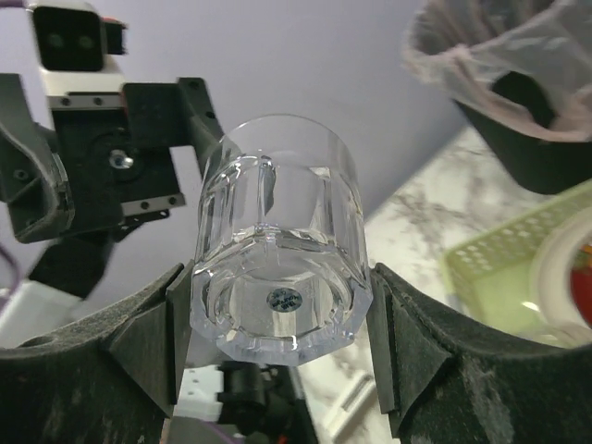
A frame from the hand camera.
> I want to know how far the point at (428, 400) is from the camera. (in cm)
around 8.2 cm
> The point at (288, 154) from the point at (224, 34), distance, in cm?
around 50.8 cm
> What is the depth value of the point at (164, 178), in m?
around 0.271 m
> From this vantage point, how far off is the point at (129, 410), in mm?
around 84 mm
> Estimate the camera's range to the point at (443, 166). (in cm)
around 68.5 cm
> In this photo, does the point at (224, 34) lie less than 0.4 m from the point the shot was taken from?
no
